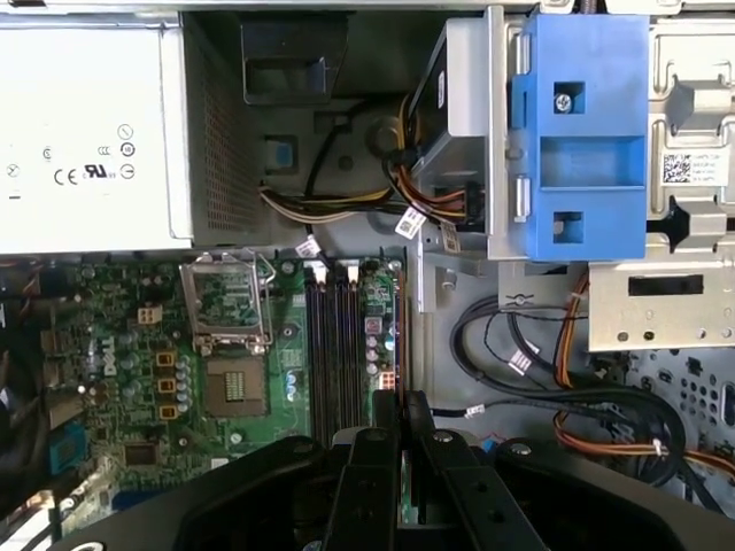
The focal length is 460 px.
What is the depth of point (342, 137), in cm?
30.8
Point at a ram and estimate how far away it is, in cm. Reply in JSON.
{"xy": [396, 339], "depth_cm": 30.5}
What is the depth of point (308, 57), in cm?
15.9
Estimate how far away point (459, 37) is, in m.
0.157
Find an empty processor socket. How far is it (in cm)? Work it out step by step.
Position in the image: (236, 379)
Opposite edges: (206, 388), (264, 386)
Apparent size = √((264 - 206)² + (388 - 386)²) = 58 px
Physical size ≈ 3.9 cm
Distance from the camera = focal length · physical size / apparent size = 460 · 3.9 / 58 = 30.9 cm
